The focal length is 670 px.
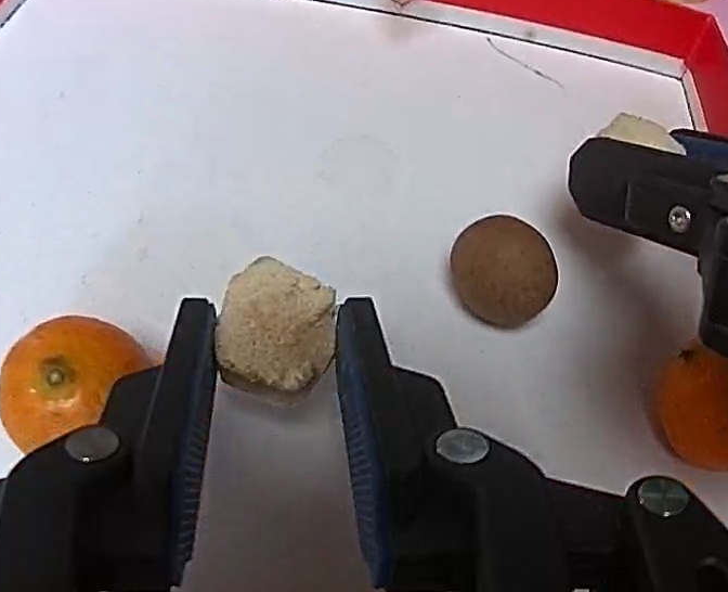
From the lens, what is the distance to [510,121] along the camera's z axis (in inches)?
7.69

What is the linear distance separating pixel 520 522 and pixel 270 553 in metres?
0.069

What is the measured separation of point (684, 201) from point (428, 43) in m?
0.124

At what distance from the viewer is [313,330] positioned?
0.119m

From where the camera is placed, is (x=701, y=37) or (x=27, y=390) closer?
(x=27, y=390)

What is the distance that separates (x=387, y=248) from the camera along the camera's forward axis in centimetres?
16.6

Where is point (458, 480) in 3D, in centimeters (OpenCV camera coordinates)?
(1.2, 2.3, 7.9)

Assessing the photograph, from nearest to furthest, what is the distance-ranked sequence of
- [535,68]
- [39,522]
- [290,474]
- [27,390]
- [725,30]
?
[39,522], [27,390], [290,474], [535,68], [725,30]

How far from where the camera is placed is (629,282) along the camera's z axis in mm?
166

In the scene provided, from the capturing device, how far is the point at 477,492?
0.077 m

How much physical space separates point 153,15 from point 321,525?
6.93 inches

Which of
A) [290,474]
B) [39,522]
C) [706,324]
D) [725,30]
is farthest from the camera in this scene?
[725,30]

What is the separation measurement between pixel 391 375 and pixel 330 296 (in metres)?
0.027

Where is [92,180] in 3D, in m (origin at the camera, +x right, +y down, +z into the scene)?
(-0.074, -0.030, 0.170)

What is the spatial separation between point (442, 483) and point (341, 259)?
0.090 m

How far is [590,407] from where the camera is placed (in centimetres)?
14.7

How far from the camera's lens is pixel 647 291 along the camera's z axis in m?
0.164

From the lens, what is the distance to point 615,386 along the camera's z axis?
15.0cm

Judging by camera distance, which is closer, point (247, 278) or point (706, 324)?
point (706, 324)

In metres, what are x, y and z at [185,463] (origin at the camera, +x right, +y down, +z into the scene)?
(-0.022, 0.022, 0.083)

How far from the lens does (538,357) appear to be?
6.05 inches

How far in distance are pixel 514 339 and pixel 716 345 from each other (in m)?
0.072

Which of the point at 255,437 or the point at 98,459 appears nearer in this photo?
the point at 98,459
